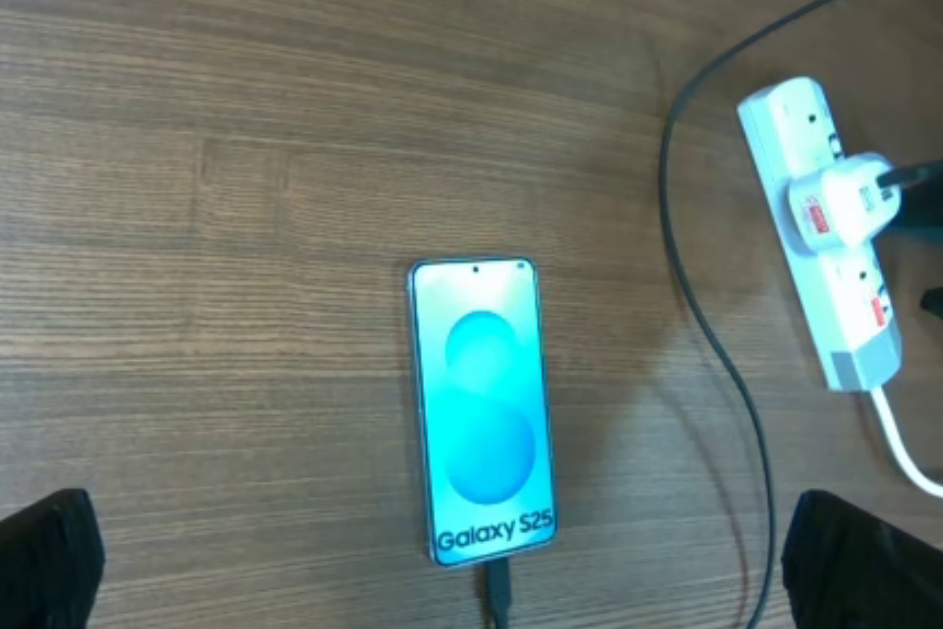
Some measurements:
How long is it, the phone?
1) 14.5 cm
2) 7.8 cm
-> 1
